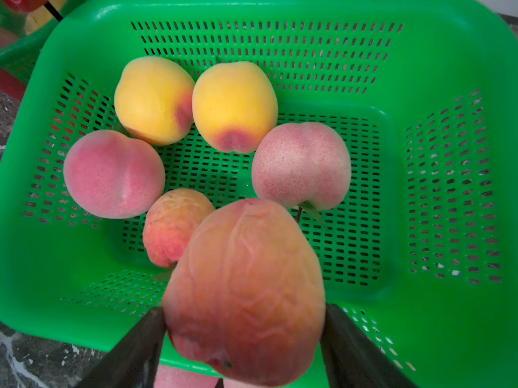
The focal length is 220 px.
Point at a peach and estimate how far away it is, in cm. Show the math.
Position in the image: (243, 268)
Opposite edges: (179, 261), (324, 319)
Size in pixels = sqrt((324 - 179)^2 + (319 - 261)^2) = 156 px
Actual size ≈ 6.0 cm
Depth = focal length * actual size / size in pixels = 220 * 6.0 / 156 = 8.5 cm
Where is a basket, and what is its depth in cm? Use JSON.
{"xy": [456, 50], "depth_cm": 16.9}
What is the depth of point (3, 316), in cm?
14.6
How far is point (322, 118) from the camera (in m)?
0.250
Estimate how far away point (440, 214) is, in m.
0.177
